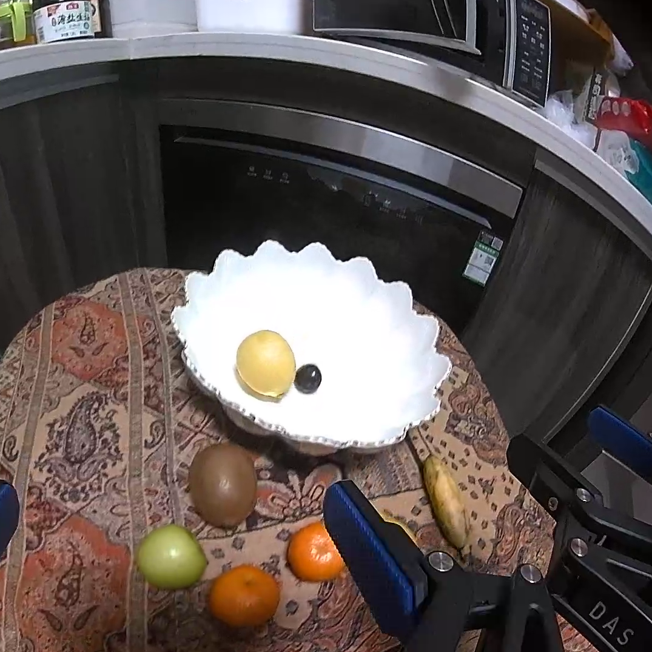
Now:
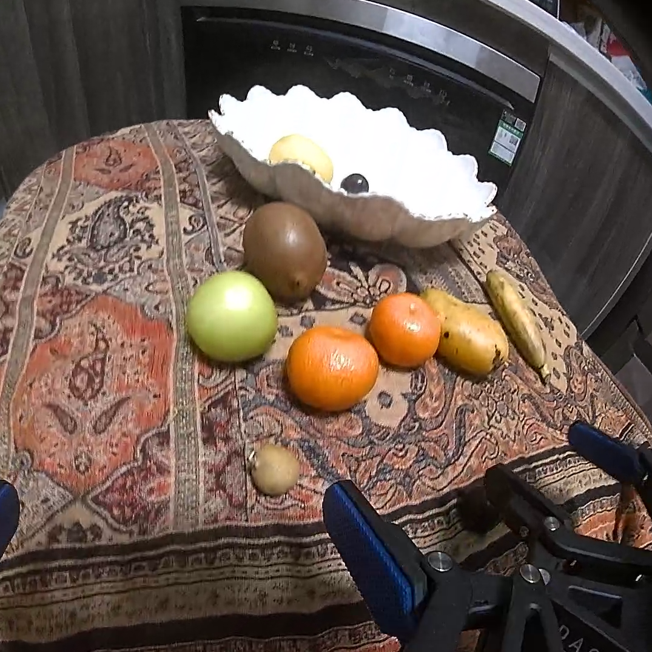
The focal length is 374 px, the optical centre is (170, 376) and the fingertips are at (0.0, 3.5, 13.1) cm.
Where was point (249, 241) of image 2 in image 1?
[194, 482]
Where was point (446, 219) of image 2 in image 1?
[377, 446]
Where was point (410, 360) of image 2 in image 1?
[318, 577]
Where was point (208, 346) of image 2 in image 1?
[154, 579]
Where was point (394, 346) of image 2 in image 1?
[305, 569]
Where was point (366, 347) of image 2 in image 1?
[275, 578]
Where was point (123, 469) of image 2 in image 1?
out of view
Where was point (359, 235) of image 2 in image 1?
[299, 451]
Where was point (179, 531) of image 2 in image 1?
out of view
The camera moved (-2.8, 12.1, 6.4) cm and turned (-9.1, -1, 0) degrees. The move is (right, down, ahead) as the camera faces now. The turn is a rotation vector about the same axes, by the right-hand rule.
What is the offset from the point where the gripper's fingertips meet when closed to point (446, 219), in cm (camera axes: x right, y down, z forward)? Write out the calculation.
Match in image 1: (377, 446)
Lens distortion: too large to triangulate
Depth ≈ 18.8 cm
Right of the camera ≈ 18.9 cm
Down from the camera ≈ -10.8 cm
From the fingertips = (right, down, depth) - fingertips = (18.9, -10.8, 18.8) - (0.0, 3.5, 13.1) = (18.9, -14.3, 5.7) cm
If I closed now, would that point be between the fingertips? no
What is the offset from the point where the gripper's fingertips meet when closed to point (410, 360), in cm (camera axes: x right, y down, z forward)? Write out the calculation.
Match in image 1: (318, 577)
Lens distortion: too large to triangulate
Depth ≈ 18.5 cm
Right of the camera ≈ 14.0 cm
Down from the camera ≈ -0.9 cm
From the fingertips = (right, down, depth) - fingertips = (14.0, -0.9, 18.5) - (0.0, 3.5, 13.1) = (14.0, -4.4, 5.4) cm
If I closed now, would that point be between the fingertips? no
